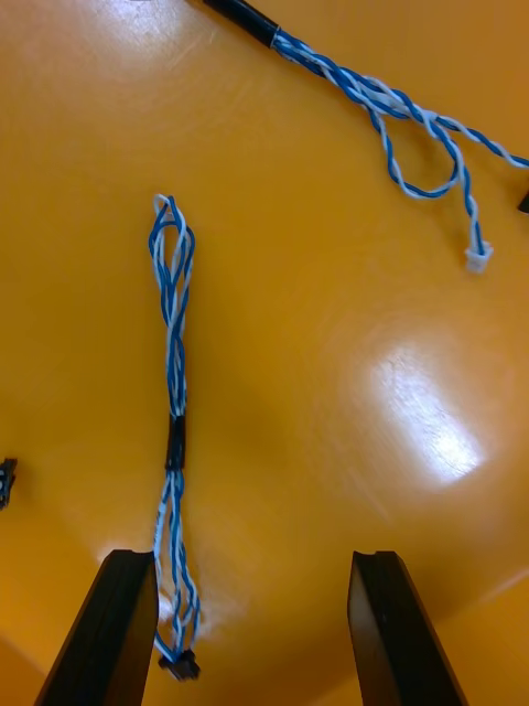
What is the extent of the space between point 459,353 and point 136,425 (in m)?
0.10

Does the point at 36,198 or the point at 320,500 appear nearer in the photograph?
the point at 36,198

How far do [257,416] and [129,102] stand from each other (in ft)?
0.30

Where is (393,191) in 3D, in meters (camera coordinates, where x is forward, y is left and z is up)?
(0.118, -0.038, 0.044)

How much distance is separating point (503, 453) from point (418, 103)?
109mm

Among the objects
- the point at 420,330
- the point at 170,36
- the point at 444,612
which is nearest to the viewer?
the point at 170,36

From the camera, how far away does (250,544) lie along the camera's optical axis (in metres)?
0.14

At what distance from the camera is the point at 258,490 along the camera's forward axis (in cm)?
13.9

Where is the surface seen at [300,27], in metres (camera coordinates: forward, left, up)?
(0.106, -0.011, 0.080)

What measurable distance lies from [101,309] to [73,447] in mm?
44

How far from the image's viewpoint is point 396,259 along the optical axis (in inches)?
4.82

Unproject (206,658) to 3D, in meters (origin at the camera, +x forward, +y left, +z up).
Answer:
(0.155, 0.018, -0.110)

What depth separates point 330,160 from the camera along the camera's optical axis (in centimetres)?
11.5

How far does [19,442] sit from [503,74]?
168 mm

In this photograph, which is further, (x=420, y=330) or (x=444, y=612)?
(x=444, y=612)

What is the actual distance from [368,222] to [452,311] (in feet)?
0.12

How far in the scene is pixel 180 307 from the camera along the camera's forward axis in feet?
0.40

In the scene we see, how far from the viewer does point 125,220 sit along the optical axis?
0.12 m

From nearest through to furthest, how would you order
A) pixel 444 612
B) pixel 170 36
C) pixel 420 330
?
pixel 170 36 → pixel 420 330 → pixel 444 612

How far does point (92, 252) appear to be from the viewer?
0.386ft

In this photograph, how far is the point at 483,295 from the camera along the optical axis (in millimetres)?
126

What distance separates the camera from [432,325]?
12.8 cm
